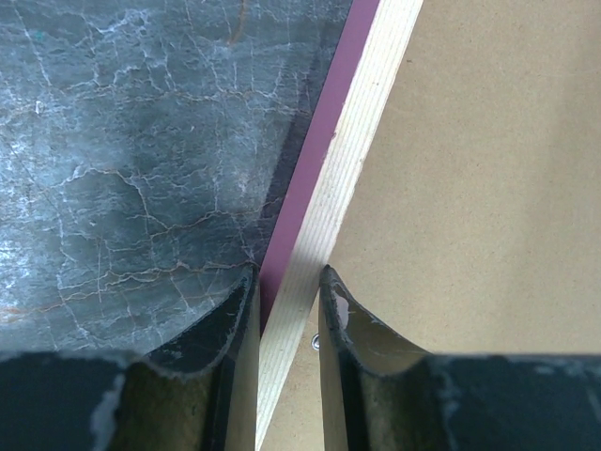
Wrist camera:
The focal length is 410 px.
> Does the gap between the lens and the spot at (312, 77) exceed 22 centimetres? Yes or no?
No.
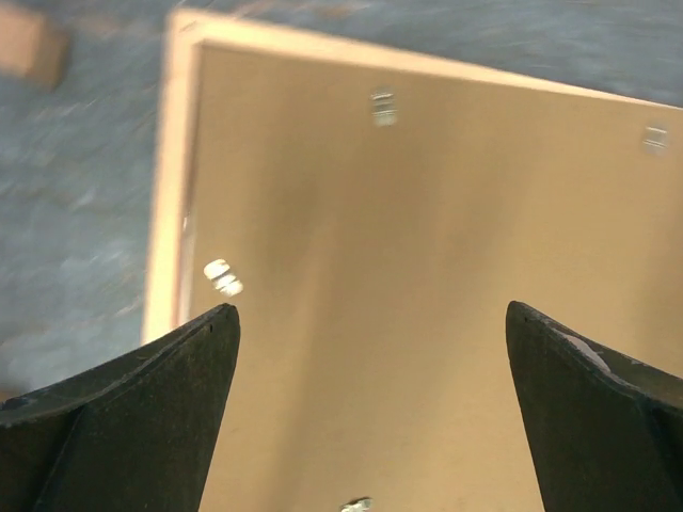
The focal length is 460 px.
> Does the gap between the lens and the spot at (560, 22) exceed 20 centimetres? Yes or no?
Yes.
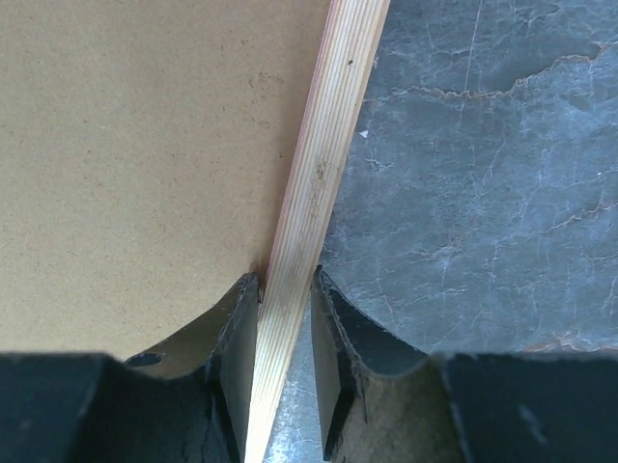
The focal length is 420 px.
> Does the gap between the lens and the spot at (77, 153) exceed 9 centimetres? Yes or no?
Yes.
